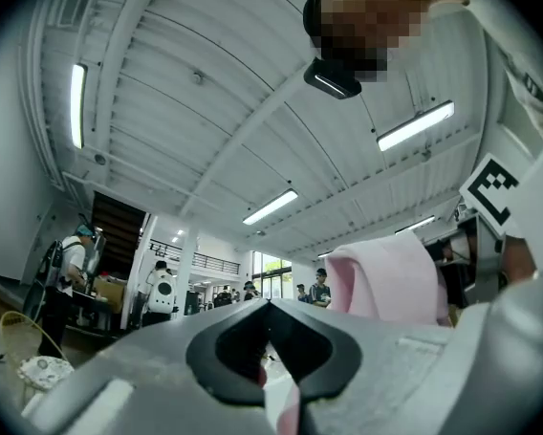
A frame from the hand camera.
Is the point at (x=292, y=134) less than 0.88 meters away from where the picture was taken?
=> Nope
Let me know the depth of the point at (x=239, y=163).
=> Depth: 2.02 meters.
Is the point at (x=231, y=215) more distant from the camera than 1.4 meters?
=> Yep
